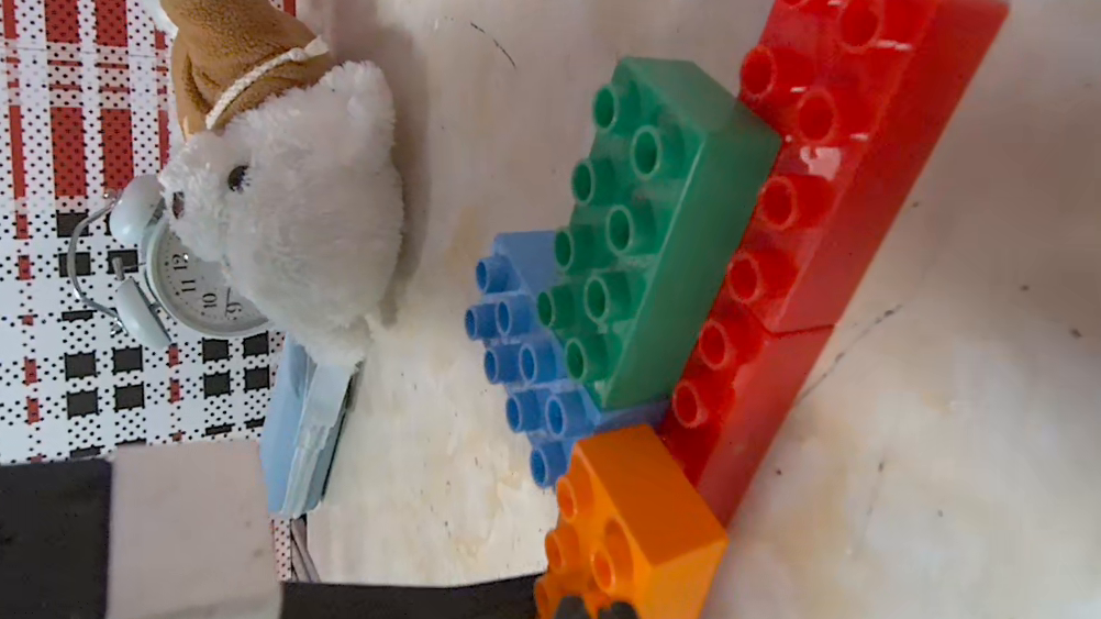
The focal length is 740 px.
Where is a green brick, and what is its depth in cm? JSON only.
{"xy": [673, 173], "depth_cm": 13.5}
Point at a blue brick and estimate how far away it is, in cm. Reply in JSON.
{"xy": [556, 416], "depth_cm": 17.3}
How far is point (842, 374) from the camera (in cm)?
15.2
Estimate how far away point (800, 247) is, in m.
0.134
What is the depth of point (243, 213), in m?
0.350
